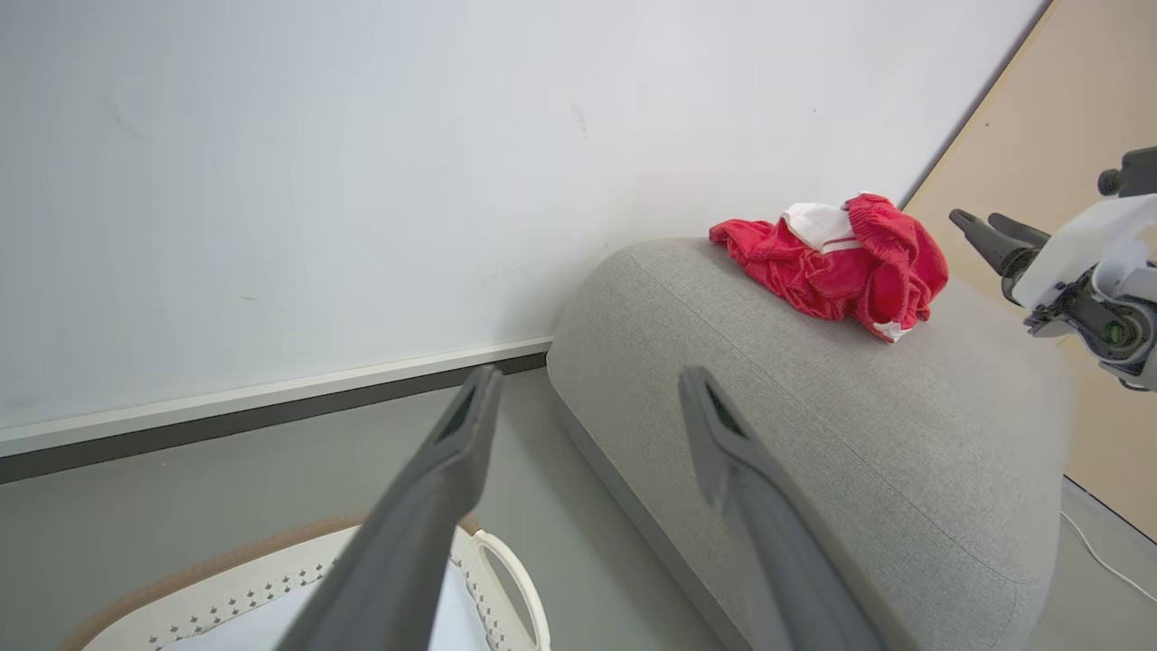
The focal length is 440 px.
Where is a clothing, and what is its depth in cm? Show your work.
Location: (832, 266)
Opposite edges: (809, 315), (847, 199)
Size in the image = √((847 - 809)² + (315 - 199)²) = 122 px
True size ≈ 13.1 cm
Distance from the camera = focal length × true size / size in the image = 440 × 13.1 / 122 = 47.2 cm
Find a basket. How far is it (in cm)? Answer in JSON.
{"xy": [271, 578], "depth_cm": 33.7}
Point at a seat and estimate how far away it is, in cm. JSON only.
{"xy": [859, 406], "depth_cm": 40.3}
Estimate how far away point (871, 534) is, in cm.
35.4
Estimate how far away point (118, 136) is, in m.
0.313
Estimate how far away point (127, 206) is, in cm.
34.2
